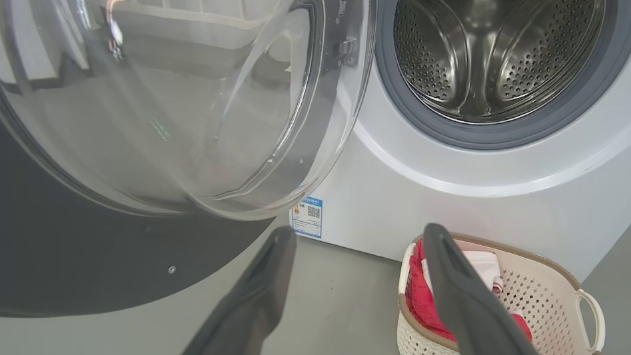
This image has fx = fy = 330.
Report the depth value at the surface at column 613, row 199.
~430 mm
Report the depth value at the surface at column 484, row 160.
~521 mm
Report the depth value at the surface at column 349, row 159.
~588 mm
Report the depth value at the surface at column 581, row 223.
~468 mm
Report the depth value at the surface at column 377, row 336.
~550 mm
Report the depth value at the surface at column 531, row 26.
~614 mm
